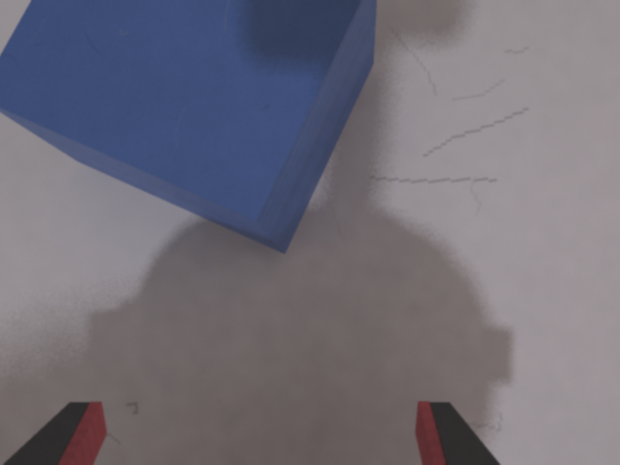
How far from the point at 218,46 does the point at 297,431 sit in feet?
0.299

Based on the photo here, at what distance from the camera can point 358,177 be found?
157 millimetres

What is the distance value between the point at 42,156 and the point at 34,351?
2.06 inches

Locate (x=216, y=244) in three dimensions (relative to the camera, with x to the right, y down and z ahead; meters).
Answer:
(-0.024, 0.003, 0.157)

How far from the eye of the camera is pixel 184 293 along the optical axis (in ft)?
0.509

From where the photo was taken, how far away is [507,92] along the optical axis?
0.158m

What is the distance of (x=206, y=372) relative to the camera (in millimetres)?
151

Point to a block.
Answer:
[194,97]

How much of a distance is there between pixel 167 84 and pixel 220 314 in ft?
0.201

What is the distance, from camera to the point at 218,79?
0.118 meters

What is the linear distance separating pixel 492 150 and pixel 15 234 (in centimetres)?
12.8

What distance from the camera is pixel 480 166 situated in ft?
0.508

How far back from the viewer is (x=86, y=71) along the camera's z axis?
12.0cm

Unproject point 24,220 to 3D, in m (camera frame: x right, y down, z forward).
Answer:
(-0.077, -0.003, 0.162)

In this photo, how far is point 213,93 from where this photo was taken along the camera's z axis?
117mm
